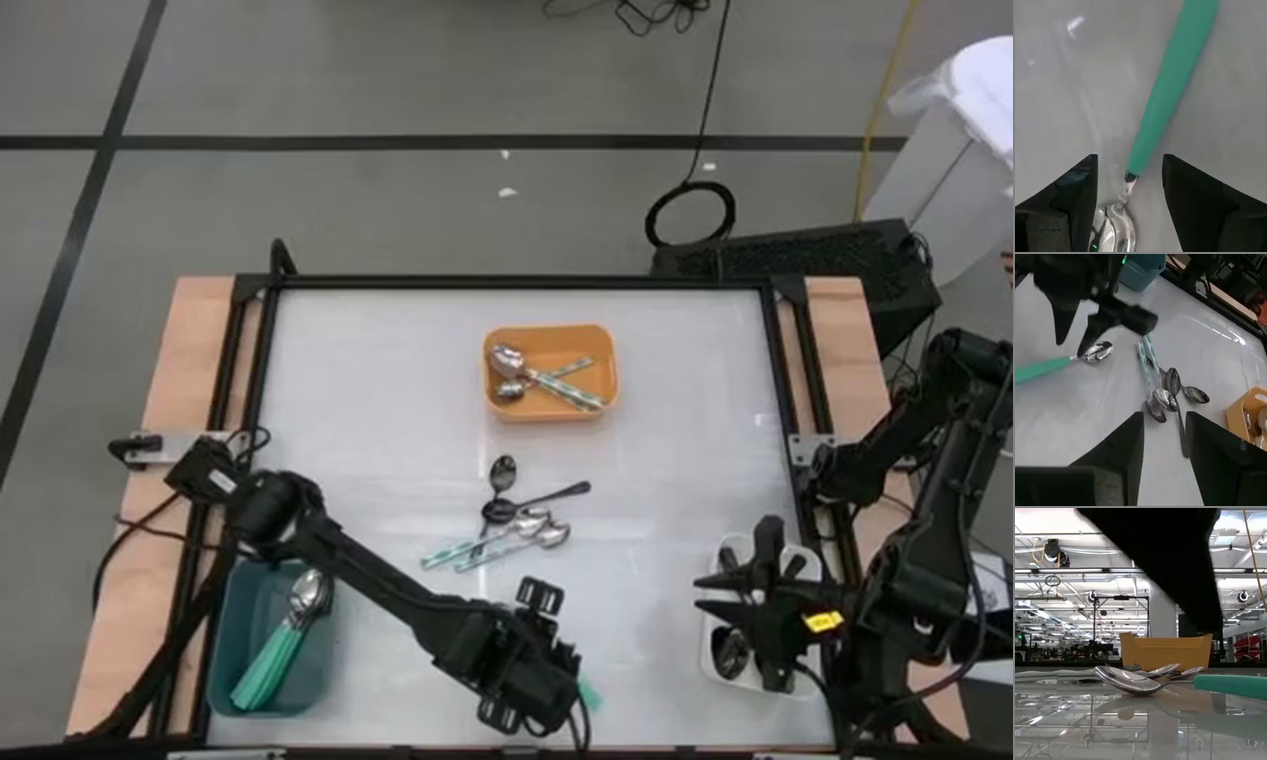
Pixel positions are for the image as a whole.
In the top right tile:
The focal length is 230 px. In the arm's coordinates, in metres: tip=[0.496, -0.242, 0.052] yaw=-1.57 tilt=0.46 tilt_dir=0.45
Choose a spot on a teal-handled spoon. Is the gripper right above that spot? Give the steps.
Teal-handled spoon: pixel (1169, 91)
Spot straight below the gripper: (1136, 161)
Offset right in the image ~ 0.022 m
Offset up in the image ~ 0.043 m
Image right, in the arm's axes = (cos(yaw), sin(yaw)) = (cos(-1.57), sin(-1.57)) = (0.001, -1.000)
Image up, in the arm's axes = (-sin(yaw), cos(yaw)) = (1.000, 0.001)
Move = offset right * image right + offset up * image up = 0.022 * (0.001, -1.000) + 0.043 * (1.000, 0.001) = (0.043, -0.022) m
Goal = tip + move = (0.496, -0.242) + (0.043, -0.022) = (0.539, -0.264) m
Distance to move = sqrt(0.043**2 + (-0.022)**2) = 0.048 m
Lined up (within 0.02 m)? 0.048 >= 0.02, so no
